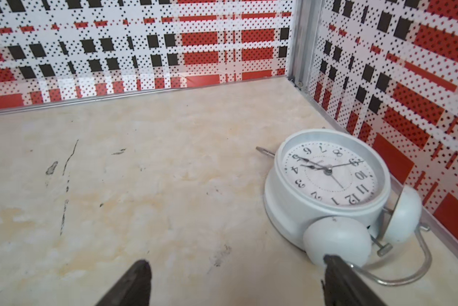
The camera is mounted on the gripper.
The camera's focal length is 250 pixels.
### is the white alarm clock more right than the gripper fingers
Yep

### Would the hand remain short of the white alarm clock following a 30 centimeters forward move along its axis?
Nope

